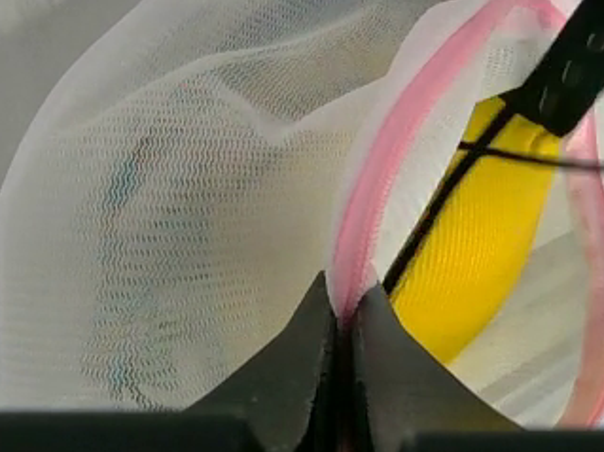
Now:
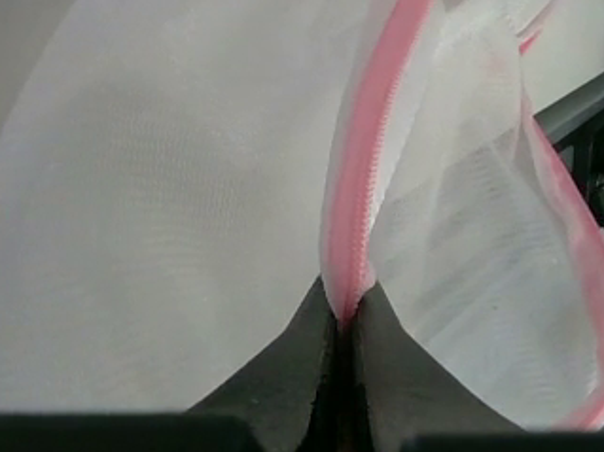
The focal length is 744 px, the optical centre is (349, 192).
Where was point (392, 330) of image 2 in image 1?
on the gripper
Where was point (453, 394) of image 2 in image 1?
on the gripper
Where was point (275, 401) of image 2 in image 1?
on the gripper
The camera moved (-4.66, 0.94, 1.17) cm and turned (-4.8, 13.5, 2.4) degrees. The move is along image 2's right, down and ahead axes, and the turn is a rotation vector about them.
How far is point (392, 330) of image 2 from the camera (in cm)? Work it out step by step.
Match in image 1: it moves with the camera, so can't triangulate
Depth by eye ≈ 11.0 cm
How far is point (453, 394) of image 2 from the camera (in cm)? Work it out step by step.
Match in image 1: it moves with the camera, so can't triangulate
Depth by eye ≈ 8.6 cm
